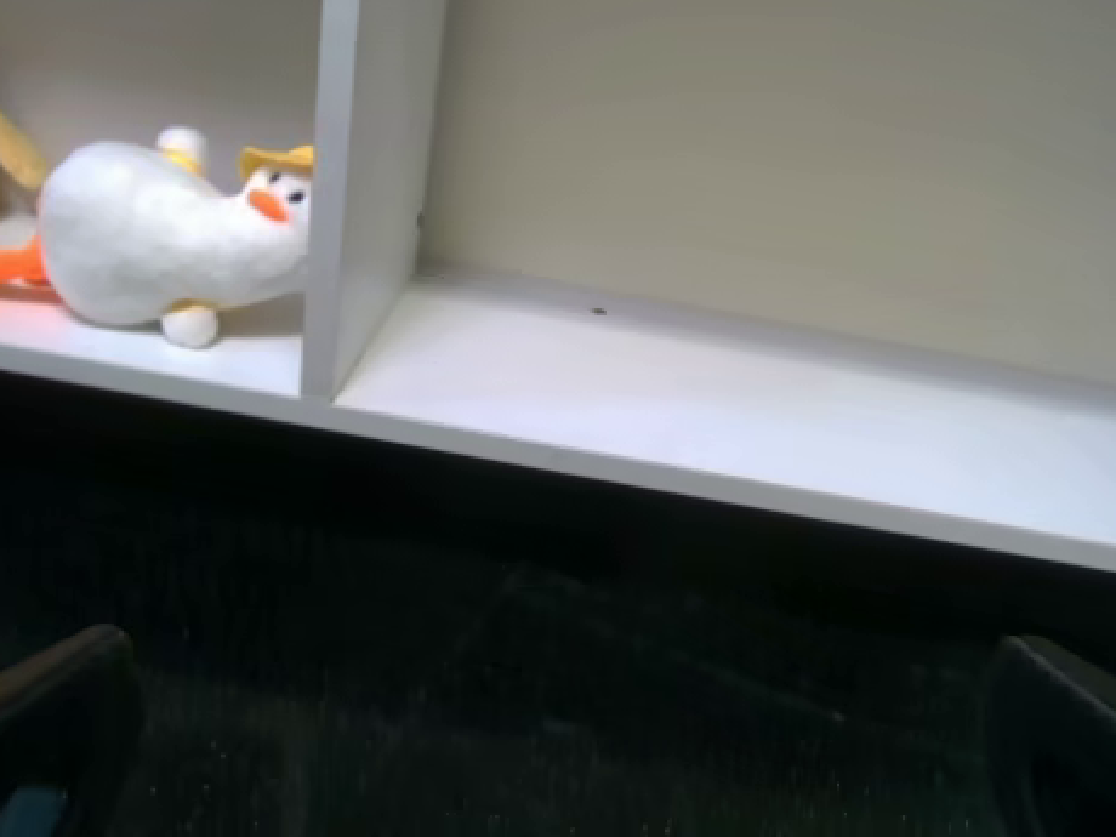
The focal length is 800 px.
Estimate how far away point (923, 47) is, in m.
0.427
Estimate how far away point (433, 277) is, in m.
0.466
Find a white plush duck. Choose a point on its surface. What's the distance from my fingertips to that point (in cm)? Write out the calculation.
Where the fingertips would meet: pixel (520, 652), depth: about 9.9 cm
White plush duck: pixel (158, 251), depth: about 31.4 cm
Forward = object depth - fingertip depth = 31.4 - 9.9 = 21.5 cm
Right of the fingertips: about -14.2 cm
Down from the fingertips: about -9.3 cm
Straight-line distance = sqrt(forward^2 + right^2 + down^2) = sqrt(21.5^2 + (-14.2)^2 + (-9.3)^2) = 27.4 cm
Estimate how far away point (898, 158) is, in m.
0.452
